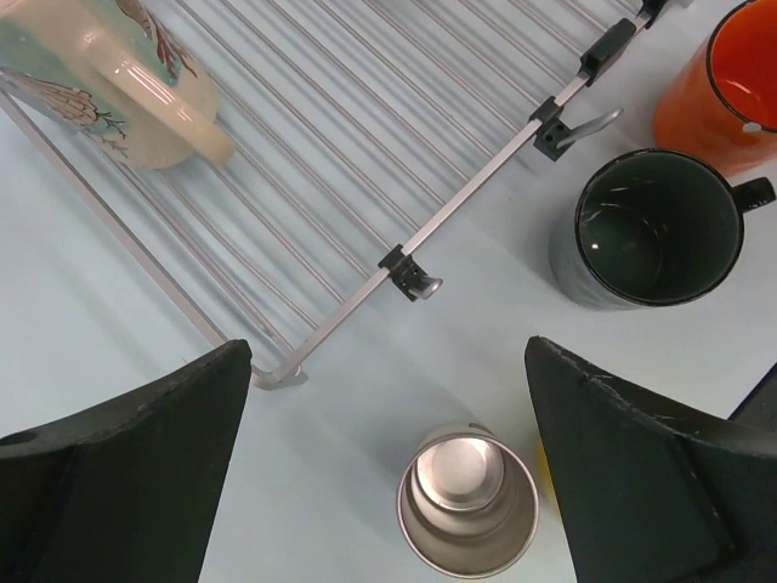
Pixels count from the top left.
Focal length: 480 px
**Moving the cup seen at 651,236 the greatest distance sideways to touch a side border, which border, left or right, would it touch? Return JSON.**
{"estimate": "left"}

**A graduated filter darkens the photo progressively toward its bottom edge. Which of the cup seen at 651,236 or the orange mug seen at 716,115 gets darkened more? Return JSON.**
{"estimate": "the cup"}

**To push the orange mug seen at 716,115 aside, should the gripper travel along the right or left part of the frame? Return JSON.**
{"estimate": "right"}

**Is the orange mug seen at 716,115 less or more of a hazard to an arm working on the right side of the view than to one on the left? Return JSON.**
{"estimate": "more"}

